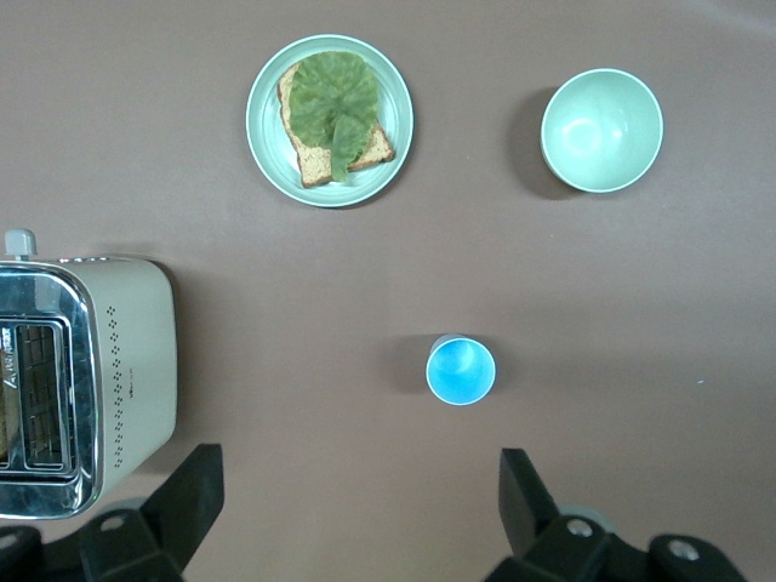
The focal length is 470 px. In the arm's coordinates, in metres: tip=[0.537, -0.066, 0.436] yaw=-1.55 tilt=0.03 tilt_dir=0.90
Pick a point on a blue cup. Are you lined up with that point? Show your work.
Blue cup: pixel (462, 366)
Going straight down, the gripper lands at: (391, 320)
Offset right in the picture ≈ 0.089 m
Offset up in the picture ≈ -0.059 m
Picture right, in the arm's axes = (cos(yaw), sin(yaw)) = (cos(-1.55), sin(-1.55)) = (0.021, -1.000)
Picture up, in the arm's axes = (-sin(yaw), cos(yaw)) = (1.000, 0.021)
Move = offset right * picture right + offset up * picture up = 0.089 * (0.021, -1.000) + (-0.059) * (1.000, 0.021) = (-0.057, -0.090) m
Target = tip + move = (0.537, -0.066) + (-0.057, -0.090) = (0.480, -0.156) m
Length of the move = sqrt((-0.057)^2 + (-0.090)^2) = 0.107 m
Lined up (within 0.02 m)? 0.107 >= 0.02, so no
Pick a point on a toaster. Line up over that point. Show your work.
Toaster: pixel (87, 321)
Going straight down, the gripper lands at: (391, 320)
Offset right in the picture ≈ -0.280 m
Offset up in the picture ≈ 0.023 m
Picture right, in the arm's axes = (cos(yaw), sin(yaw)) = (cos(-1.55), sin(-1.55)) = (0.021, -1.000)
Picture up, in the arm's axes = (-sin(yaw), cos(yaw)) = (1.000, 0.021)
Move = offset right * picture right + offset up * picture up = -0.280 * (0.021, -1.000) + 0.023 * (1.000, 0.021) = (0.017, 0.280) m
Target = tip + move = (0.537, -0.066) + (0.017, 0.280) = (0.554, 0.214) m
Length of the move = sqrt(0.017^2 + 0.280^2) = 0.281 m
Lined up already (within 0.02 m)? 0.281 >= 0.02, so no
